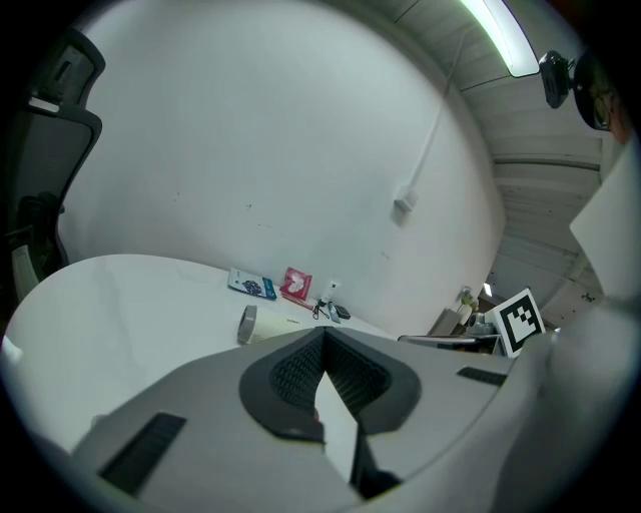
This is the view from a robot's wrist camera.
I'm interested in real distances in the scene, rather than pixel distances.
Query: Pixel (234, 192) from pixel (318, 264), distance? No need to be exact.
Result: 15in
Query: Pixel (254, 273) from pixel (404, 244), distance? No need to be exact.
Result: 26in
Query: Pixel (351, 285) from pixel (205, 240), distance? No need to be exact.
Result: 23in
Query: Is pixel (234, 192) nearer to the point the photo was taken from than pixel (318, 264)?
Result: yes
Query: Tell me the distance from the camera to pixel (205, 240). No need to be exact.
Result: 17in
